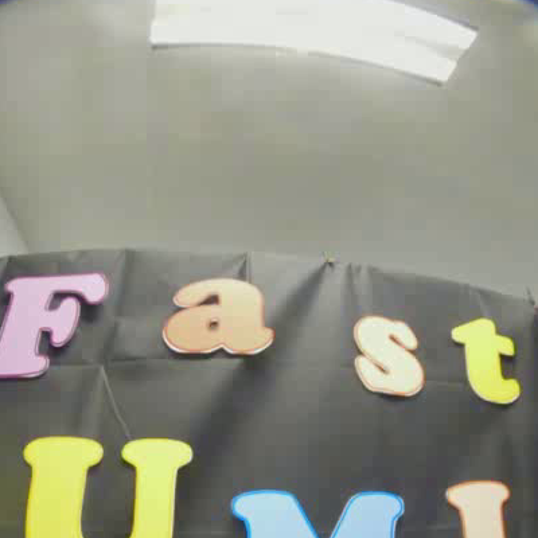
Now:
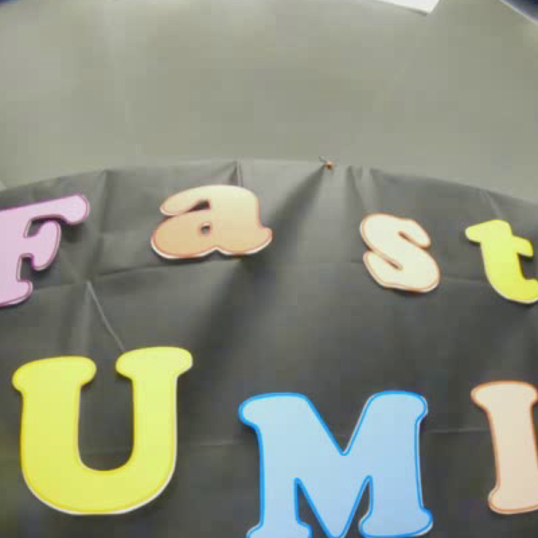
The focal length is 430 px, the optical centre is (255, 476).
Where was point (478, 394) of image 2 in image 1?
[452, 494]
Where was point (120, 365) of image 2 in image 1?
[126, 452]
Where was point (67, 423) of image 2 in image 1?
[73, 500]
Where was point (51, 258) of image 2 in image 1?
[69, 336]
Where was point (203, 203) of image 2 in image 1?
[213, 297]
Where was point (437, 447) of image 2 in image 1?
out of view
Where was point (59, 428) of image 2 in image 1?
[65, 504]
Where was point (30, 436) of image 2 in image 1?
[36, 508]
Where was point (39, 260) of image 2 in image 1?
[57, 336]
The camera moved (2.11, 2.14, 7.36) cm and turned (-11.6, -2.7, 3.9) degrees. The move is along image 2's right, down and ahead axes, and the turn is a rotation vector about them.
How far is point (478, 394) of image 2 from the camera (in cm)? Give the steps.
Match in image 1: (452, 494)
Lens distortion: too large to triangulate
Estimated depth ≈ 77.9 cm
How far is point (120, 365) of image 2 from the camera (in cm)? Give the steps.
Match in image 1: (126, 452)
Lens distortion: too large to triangulate
Estimated depth ≈ 74.2 cm
